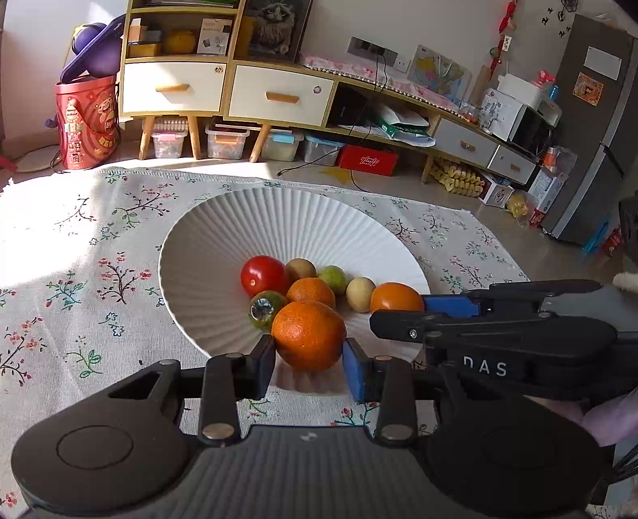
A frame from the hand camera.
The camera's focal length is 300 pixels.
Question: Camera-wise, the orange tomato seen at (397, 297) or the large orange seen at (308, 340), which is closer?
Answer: the large orange

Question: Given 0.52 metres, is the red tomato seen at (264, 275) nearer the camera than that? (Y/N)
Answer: Y

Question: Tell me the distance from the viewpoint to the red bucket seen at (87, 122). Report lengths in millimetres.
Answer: 759 millimetres

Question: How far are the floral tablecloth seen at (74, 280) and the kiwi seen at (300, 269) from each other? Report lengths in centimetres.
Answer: 19.3 centimetres

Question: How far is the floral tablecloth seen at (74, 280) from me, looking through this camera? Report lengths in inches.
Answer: 7.4 inches

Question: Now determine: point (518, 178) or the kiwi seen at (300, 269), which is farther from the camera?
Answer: point (518, 178)

